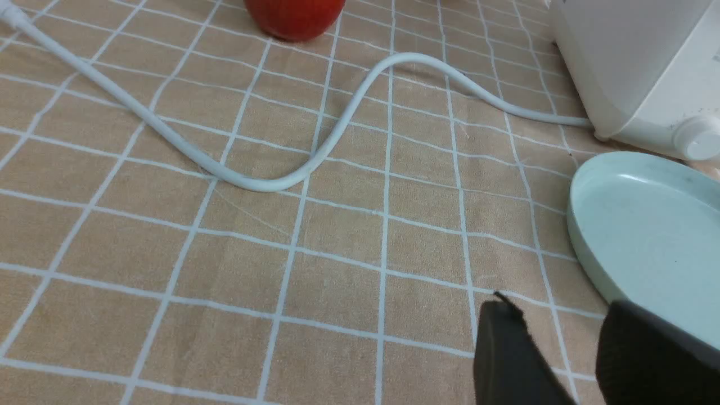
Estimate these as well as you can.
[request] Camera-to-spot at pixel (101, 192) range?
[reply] 24.3 cm
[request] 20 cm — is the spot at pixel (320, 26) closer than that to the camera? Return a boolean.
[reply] false
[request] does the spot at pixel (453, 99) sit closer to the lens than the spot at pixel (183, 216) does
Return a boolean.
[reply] false
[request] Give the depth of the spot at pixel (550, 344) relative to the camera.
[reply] 26.9 cm
